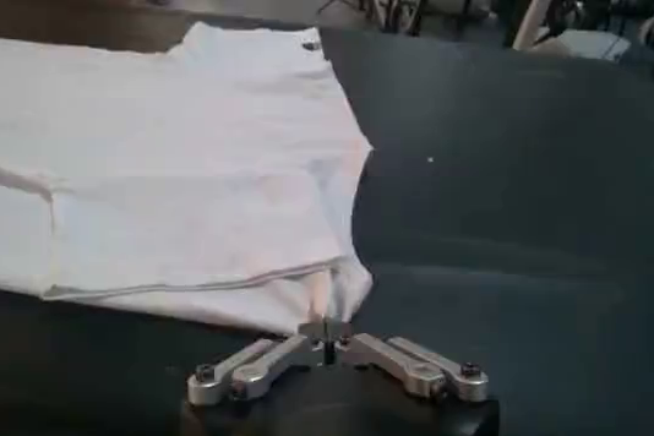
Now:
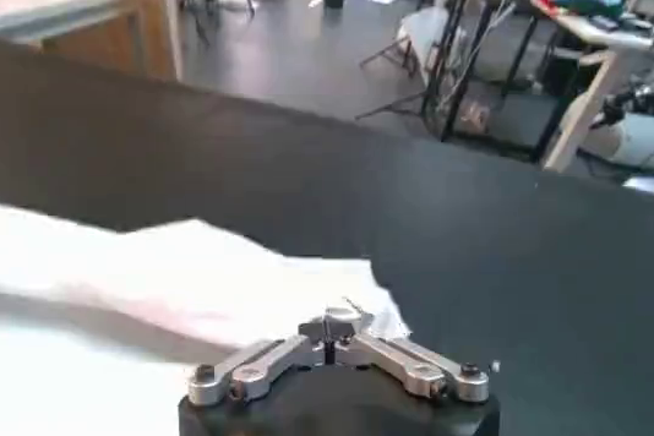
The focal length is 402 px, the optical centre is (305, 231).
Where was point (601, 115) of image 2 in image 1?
[546, 27]
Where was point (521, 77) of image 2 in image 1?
[475, 9]
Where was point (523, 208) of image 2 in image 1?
[454, 70]
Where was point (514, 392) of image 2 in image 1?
[443, 170]
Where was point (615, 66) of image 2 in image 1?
out of view
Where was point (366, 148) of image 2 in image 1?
[322, 39]
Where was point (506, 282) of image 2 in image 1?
[438, 113]
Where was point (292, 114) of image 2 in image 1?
[254, 21]
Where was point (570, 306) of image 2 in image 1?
[487, 124]
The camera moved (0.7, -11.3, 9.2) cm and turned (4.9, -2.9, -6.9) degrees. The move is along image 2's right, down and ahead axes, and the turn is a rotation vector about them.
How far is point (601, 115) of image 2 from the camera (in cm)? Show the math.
Same point in image 1: (546, 27)
Lens distortion: small
Corrected for the turn = (546, 27) rotated by (-4.9, 2.9, 6.9) degrees = (586, 94)
Shift in y = 94 - 115 = -21 px
Pixels from centre = 94 - 231 = -137 px
Depth = (focal length × move down - pixels from centre × move ahead) / shift = (402 × (-11.3) - (-137) × 9.2) / (-21) = (-4542.6 - (-1260.4)) / (-21) = -3282.2 / (-21) = 156.3 cm
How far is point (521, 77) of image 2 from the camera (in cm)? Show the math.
Same point in image 1: (475, 9)
Lens distortion: small
Corrected for the turn = (475, 9) rotated by (-4.9, 2.9, 6.9) degrees = (515, 70)
Shift in y = 70 - 77 = -7 px, too small to triangulate
Depth ≈ 337.5 cm
